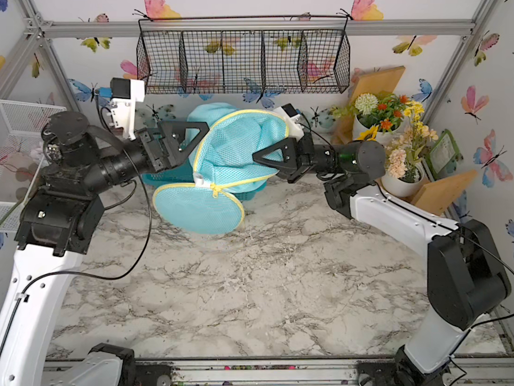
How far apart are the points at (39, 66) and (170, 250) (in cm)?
64.1
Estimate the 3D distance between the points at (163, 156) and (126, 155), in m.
0.052
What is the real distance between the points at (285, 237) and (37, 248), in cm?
68.5
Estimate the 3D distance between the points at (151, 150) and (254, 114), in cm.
19.5
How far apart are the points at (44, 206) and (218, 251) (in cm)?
58.7
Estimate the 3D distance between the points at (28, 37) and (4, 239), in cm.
51.8
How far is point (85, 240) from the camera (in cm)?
45.3
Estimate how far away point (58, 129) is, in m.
0.422
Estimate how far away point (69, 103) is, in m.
1.136
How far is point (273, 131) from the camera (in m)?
0.669
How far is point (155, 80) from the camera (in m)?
1.009
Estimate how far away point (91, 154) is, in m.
0.449
